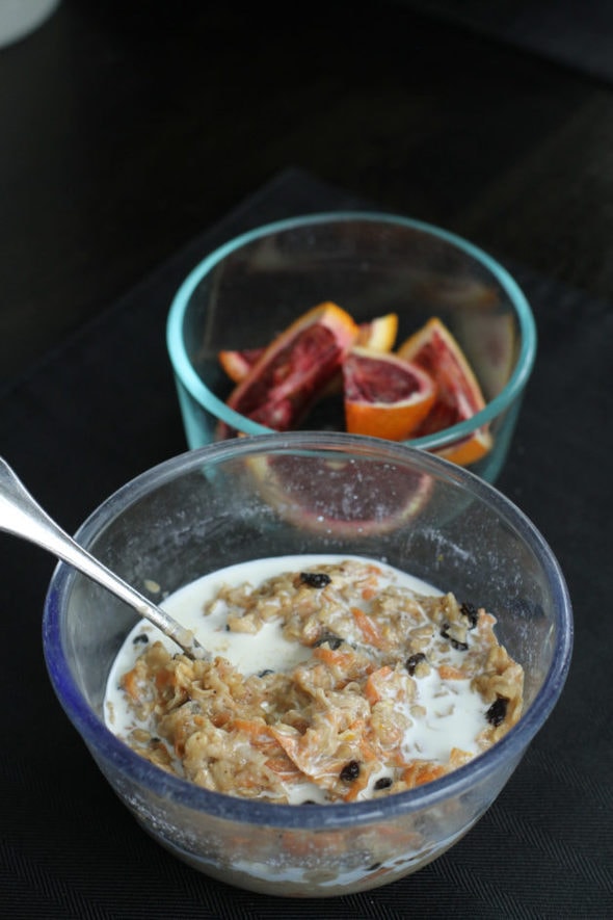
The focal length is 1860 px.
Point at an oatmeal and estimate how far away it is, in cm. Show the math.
Pixel: (317, 684)
Opposite edges: (108, 693), (520, 675)
Span in the image = √((520 - 108)² + (693 - 675)²) = 412 px
Actual span ≈ 12.1 cm
Distance from the camera = focal length · actual span / span in the image = 1860 · 12.1 / 412 = 54.6 cm
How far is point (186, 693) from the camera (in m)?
0.539
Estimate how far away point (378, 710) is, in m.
0.530
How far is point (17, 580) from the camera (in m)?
0.629
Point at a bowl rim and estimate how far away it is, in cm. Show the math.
Pixel: (329, 810)
Opposite edges: (47, 656), (570, 644)
Span in the image = √((570 - 47)² + (656 - 644)²) = 523 px
Actual span ≈ 14.2 cm
Distance from the camera = focal length · actual span / span in the image = 1860 · 14.2 / 523 = 50.5 cm
